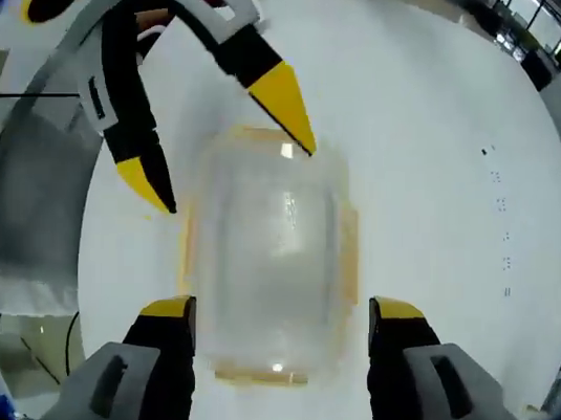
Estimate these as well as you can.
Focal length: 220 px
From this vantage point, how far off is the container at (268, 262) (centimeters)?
About 20 centimeters.

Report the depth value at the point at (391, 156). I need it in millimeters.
About 222 millimeters.

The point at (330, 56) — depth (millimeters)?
About 266 millimeters.

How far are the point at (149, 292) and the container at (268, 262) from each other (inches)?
About 5 inches.

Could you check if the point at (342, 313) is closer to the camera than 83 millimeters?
Nope.

